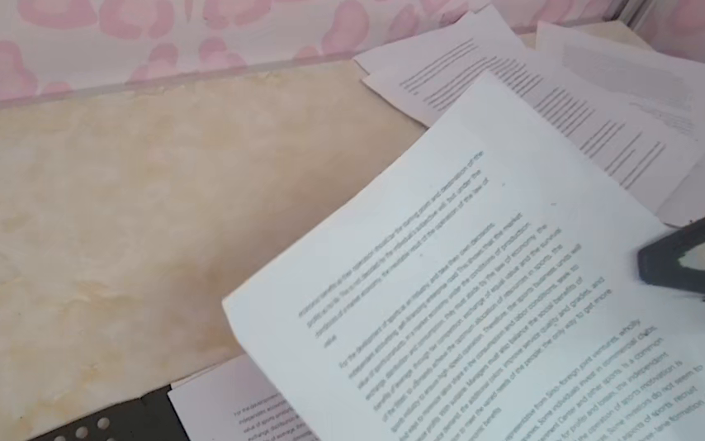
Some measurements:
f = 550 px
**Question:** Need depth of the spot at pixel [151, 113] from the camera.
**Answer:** 548 mm

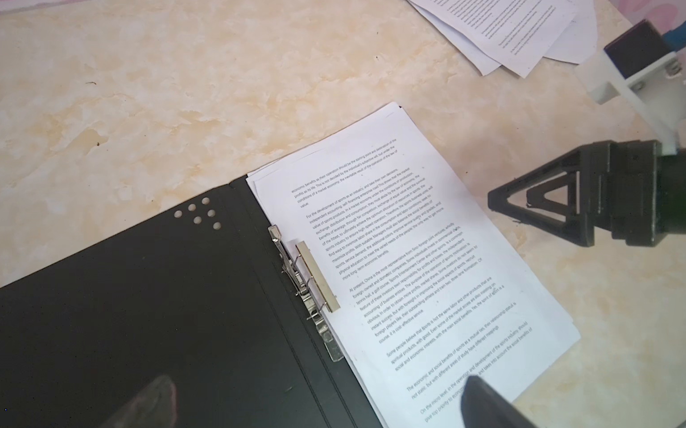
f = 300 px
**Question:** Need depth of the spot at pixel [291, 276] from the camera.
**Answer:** 289 mm

